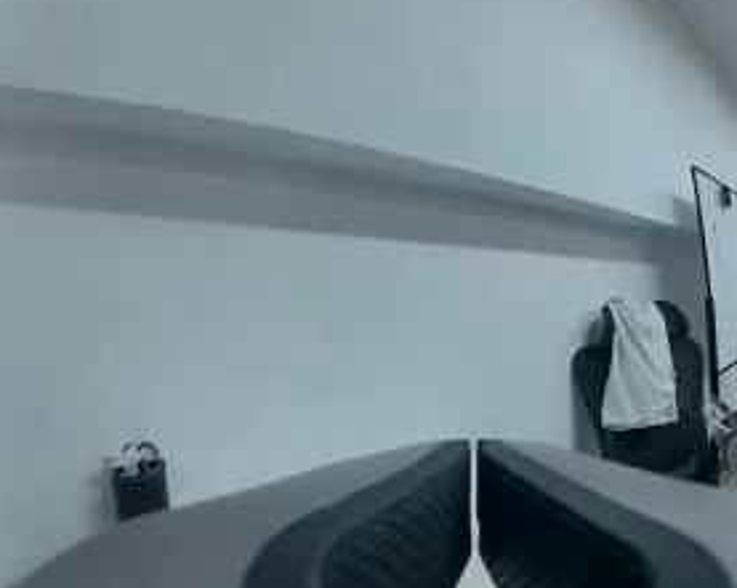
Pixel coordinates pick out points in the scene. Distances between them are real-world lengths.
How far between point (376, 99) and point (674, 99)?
1929 millimetres

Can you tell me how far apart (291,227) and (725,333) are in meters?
1.779

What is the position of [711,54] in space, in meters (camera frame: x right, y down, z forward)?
(2.782, -1.967, 2.170)

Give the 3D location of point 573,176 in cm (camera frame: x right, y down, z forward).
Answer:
(62.5, -35.7, 108.8)

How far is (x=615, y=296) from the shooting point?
128.1 cm

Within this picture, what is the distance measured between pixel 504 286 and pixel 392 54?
71.6 cm

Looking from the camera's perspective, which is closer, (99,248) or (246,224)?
(99,248)

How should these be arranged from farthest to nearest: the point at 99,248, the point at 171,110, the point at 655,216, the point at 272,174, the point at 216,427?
1. the point at 655,216
2. the point at 272,174
3. the point at 216,427
4. the point at 99,248
5. the point at 171,110

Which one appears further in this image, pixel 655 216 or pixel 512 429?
pixel 655 216

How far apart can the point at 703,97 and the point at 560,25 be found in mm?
1775

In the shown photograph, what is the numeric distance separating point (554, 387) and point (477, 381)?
336mm

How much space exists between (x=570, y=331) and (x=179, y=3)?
4.623ft

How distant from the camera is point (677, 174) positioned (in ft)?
4.883

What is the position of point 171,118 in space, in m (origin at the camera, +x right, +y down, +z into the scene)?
(-0.360, -0.297, 0.662)

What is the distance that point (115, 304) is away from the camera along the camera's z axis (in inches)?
28.78

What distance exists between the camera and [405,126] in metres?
0.833

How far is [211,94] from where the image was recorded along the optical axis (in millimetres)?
661

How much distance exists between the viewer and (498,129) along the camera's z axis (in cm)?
95.7

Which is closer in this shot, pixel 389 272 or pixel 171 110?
pixel 171 110

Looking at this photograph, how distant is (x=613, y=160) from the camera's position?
1.215 m

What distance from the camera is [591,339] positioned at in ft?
4.338

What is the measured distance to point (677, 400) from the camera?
3.596ft

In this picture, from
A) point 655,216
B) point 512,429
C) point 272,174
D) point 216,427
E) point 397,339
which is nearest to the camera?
point 216,427
